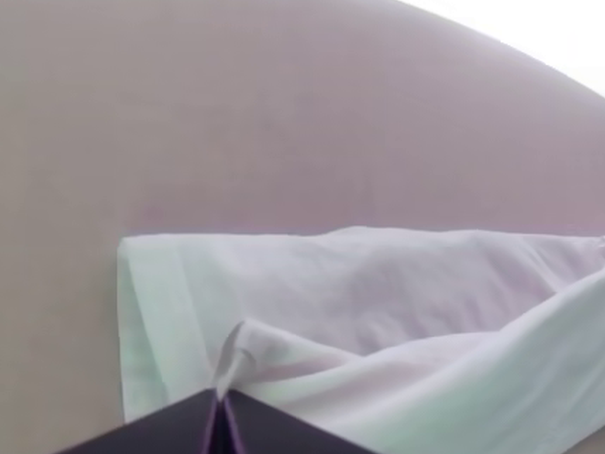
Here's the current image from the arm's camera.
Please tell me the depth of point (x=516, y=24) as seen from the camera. 551 mm
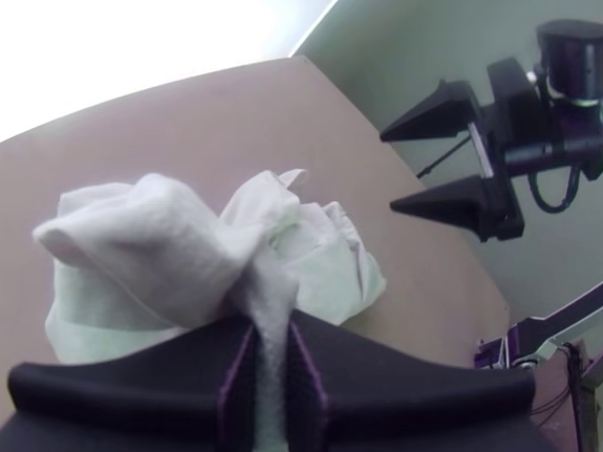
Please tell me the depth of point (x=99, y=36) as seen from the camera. 459 mm
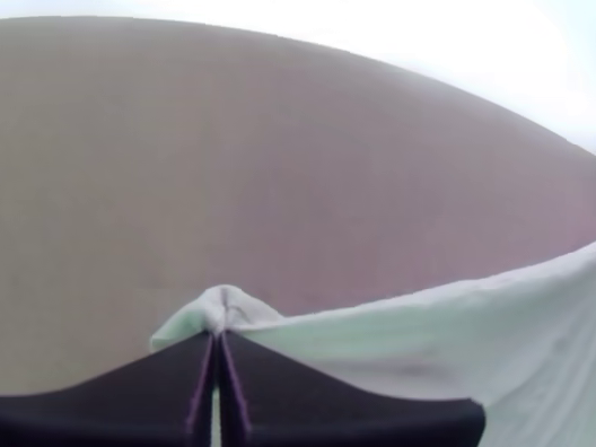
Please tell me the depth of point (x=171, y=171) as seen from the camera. 165 mm
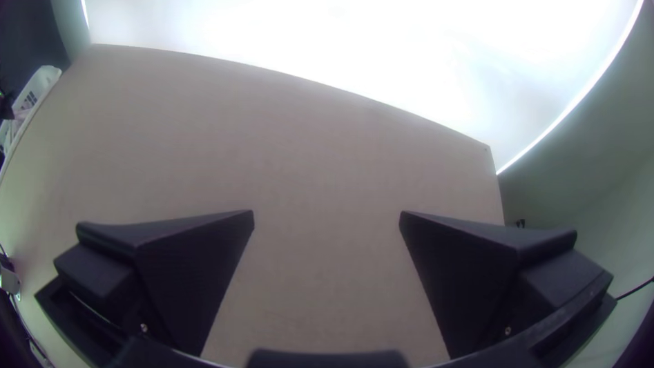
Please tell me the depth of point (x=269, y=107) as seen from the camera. 380 mm
